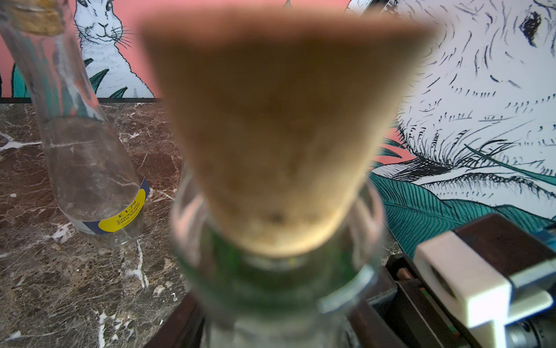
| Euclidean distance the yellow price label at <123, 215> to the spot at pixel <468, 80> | 0.746 m |
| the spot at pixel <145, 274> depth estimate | 0.305 m |
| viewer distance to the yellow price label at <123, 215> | 0.226 m |
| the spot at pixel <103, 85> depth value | 0.422 m |
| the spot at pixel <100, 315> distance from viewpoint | 0.263 m |
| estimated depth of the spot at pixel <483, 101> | 0.465 m |
